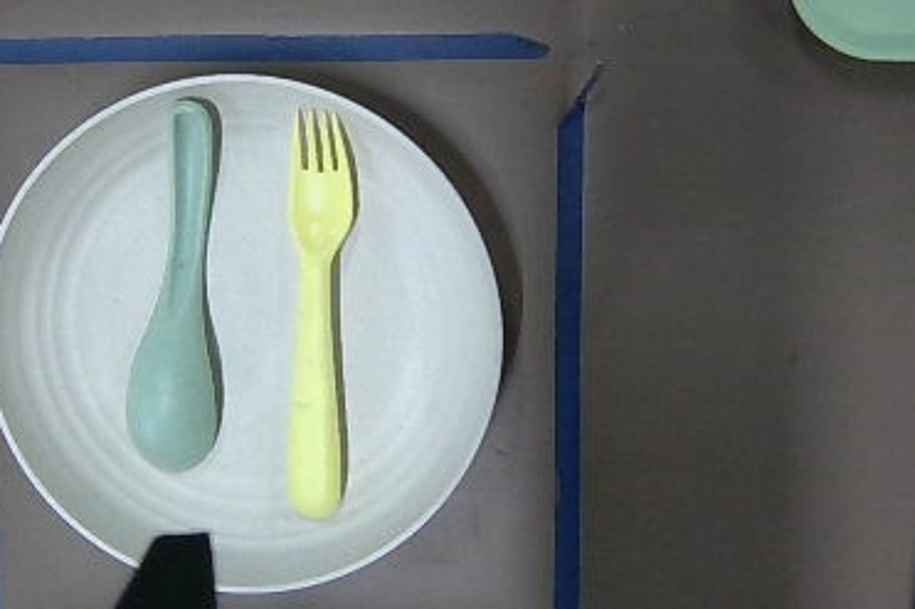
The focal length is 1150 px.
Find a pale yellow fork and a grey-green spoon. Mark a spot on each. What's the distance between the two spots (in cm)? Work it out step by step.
Pale yellow fork: at (319, 343), depth ≈ 45.5 cm
Grey-green spoon: at (181, 343), depth ≈ 45.9 cm
Offset across the image ≈ 5.5 cm
Depth offset = 45.9 - 45.5 = 0.4 cm
Straight-line distance = sqrt(offset across the image^2 + depth offset^2) = sqrt(5.5^2 + 0.4^2) = 5.5 cm
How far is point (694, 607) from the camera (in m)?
0.470
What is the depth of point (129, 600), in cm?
12.0
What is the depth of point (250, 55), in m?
0.457
